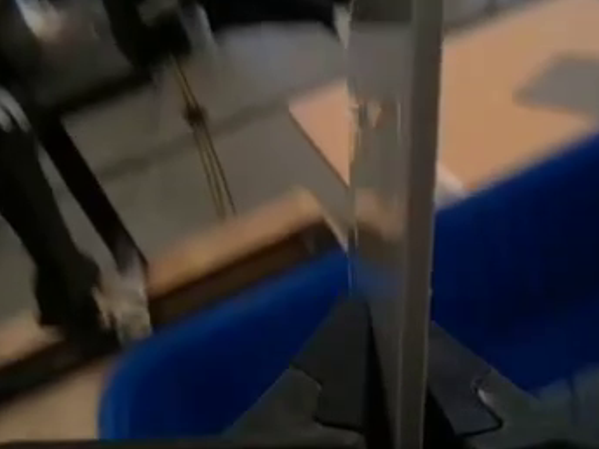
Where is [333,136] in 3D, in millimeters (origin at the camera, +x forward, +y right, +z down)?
(1069, 65, -166)

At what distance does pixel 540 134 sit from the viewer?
938mm

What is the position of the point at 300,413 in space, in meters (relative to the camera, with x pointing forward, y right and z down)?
(0.064, 0.000, 0.021)

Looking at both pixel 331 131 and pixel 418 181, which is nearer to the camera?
pixel 418 181

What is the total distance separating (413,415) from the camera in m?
0.071

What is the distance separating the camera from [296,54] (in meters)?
3.501

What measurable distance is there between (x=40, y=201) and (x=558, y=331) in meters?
0.591

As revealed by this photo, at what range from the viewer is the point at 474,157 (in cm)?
94.2

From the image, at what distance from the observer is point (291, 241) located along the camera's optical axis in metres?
0.892

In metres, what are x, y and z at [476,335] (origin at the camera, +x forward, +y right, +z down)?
(0.611, 0.193, 0.121)

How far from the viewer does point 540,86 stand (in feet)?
3.441

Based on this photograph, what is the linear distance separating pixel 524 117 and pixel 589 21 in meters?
0.387

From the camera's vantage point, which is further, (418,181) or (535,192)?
(535,192)

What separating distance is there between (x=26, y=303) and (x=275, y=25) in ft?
7.029

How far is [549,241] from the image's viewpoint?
0.570 metres

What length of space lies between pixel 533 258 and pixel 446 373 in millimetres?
553

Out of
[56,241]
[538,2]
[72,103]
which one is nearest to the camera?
[56,241]

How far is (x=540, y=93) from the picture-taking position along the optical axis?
1.034m

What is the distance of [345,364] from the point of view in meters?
0.076

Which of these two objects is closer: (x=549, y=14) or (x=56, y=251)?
(x=56, y=251)

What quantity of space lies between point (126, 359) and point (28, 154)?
10.41 inches

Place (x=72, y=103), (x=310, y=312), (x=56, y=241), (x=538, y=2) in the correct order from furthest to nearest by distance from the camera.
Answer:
(x=538, y=2)
(x=72, y=103)
(x=56, y=241)
(x=310, y=312)

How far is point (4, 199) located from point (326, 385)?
0.652 meters
